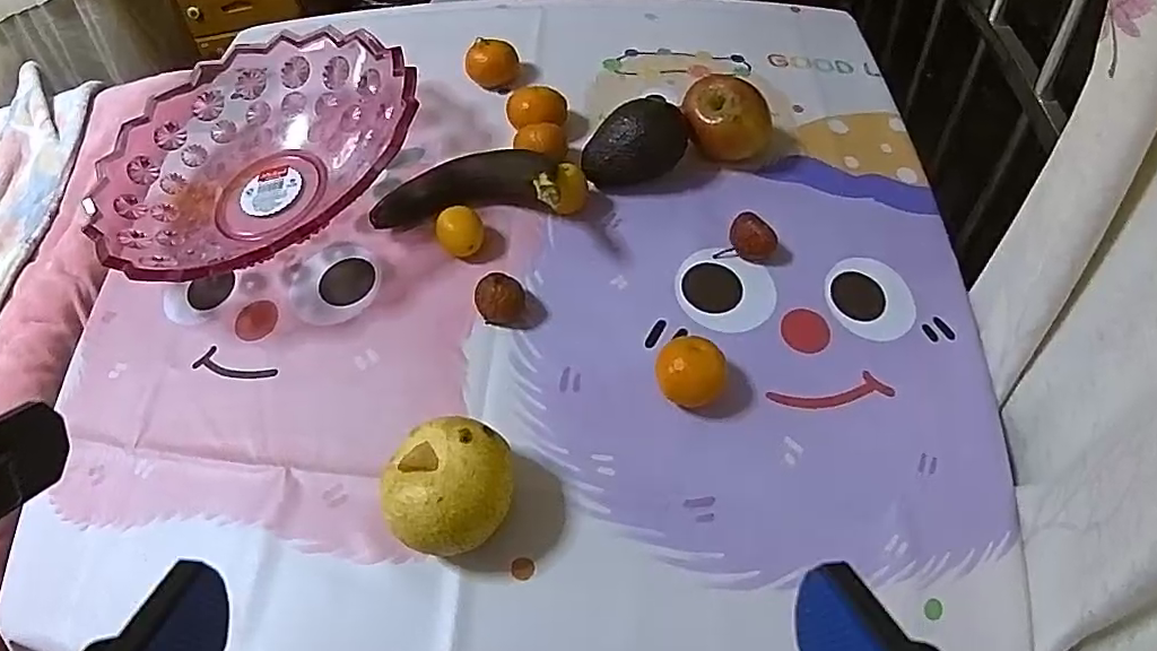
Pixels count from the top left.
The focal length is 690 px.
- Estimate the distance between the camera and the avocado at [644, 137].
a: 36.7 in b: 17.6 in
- b
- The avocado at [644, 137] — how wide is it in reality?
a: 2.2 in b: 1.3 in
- a
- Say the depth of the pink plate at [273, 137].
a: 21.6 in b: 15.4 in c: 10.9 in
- a
